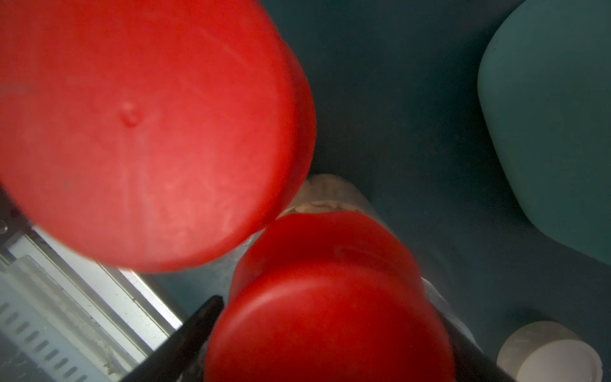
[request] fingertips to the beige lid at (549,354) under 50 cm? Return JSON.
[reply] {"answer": true}
